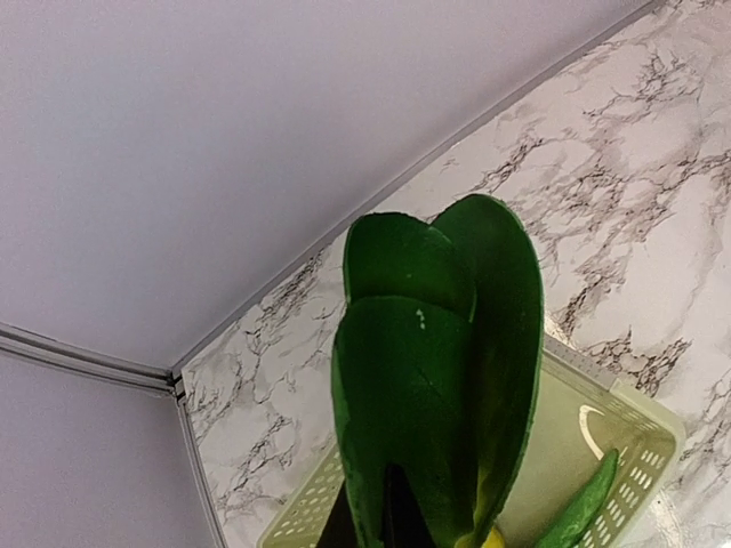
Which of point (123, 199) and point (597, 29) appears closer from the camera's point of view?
point (123, 199)

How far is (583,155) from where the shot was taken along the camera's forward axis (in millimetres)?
343

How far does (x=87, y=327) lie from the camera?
1.419ft

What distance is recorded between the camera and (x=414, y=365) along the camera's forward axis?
0.272ft

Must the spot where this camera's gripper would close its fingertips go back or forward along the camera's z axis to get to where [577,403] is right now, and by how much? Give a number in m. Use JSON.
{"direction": "forward", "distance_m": 0.181}

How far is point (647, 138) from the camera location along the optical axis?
311 millimetres

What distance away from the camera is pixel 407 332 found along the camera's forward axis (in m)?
0.085

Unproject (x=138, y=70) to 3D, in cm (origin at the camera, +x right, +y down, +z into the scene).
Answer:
(-19.8, -17.9, 25.2)

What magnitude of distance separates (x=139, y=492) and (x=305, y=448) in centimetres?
27.4

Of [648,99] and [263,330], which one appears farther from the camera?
[263,330]

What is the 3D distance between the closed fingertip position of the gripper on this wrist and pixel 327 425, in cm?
31.1

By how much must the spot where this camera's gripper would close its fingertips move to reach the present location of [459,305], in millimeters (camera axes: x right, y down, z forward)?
(22, -47, 5)

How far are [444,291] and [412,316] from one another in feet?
0.046

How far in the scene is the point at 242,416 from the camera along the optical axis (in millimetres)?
443

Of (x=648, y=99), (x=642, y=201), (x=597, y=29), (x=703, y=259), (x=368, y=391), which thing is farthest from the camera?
(x=597, y=29)

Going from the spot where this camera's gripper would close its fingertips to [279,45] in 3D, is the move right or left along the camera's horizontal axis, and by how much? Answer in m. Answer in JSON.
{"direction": "left", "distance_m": 0.084}

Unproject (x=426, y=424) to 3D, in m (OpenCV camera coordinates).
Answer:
(0.012, 0.032, 0.081)

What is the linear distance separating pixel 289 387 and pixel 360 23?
389 mm

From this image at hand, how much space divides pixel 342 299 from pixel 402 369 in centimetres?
34.9

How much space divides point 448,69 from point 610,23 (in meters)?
0.264

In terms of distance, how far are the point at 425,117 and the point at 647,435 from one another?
15.21 inches

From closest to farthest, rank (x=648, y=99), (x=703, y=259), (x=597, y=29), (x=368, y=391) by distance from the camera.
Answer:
(x=368, y=391) < (x=703, y=259) < (x=648, y=99) < (x=597, y=29)

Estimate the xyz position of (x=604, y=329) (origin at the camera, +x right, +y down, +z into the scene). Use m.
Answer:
(0.197, 0.041, 0.285)

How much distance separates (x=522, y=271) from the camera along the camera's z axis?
99mm

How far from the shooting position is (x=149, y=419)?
511mm

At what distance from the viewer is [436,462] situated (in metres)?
0.081

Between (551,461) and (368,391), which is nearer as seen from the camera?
(368,391)
